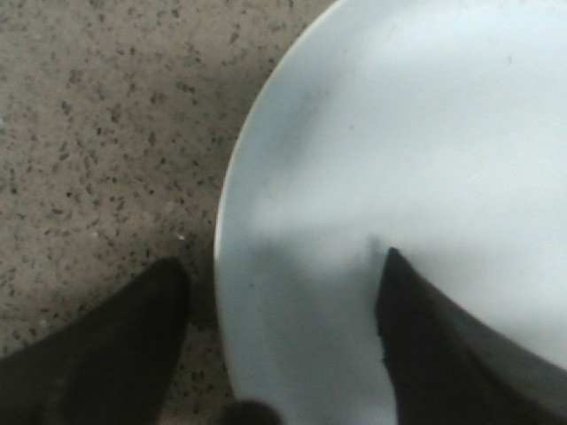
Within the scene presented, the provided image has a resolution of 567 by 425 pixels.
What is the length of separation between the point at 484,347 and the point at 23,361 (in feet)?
0.255

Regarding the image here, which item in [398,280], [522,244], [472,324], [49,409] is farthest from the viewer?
[522,244]

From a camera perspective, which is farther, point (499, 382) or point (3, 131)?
point (3, 131)

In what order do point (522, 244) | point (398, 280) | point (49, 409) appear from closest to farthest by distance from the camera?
point (49, 409) → point (398, 280) → point (522, 244)

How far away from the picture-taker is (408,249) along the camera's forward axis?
130mm

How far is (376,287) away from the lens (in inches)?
5.06

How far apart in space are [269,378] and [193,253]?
4.2 centimetres

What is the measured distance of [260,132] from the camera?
0.423 feet

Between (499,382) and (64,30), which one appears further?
(64,30)

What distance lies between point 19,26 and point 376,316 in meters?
0.144

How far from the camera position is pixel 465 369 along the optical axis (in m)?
0.075

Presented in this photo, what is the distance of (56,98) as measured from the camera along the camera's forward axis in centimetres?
13.7

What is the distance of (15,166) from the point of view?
0.134 metres

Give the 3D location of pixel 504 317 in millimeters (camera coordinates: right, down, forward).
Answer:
(64, 36, 127)

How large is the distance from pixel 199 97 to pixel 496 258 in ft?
0.336

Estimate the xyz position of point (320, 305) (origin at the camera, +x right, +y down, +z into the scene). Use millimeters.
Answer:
(11, 33, 128)

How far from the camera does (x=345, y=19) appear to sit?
125 millimetres

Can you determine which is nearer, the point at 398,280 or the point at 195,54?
the point at 398,280

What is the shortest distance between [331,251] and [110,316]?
6.6 centimetres

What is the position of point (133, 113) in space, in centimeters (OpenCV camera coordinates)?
(-4.7, -2.5, 13.6)

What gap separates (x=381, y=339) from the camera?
0.122 meters

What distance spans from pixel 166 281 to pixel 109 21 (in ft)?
0.289

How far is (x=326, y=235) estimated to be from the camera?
13.0 centimetres
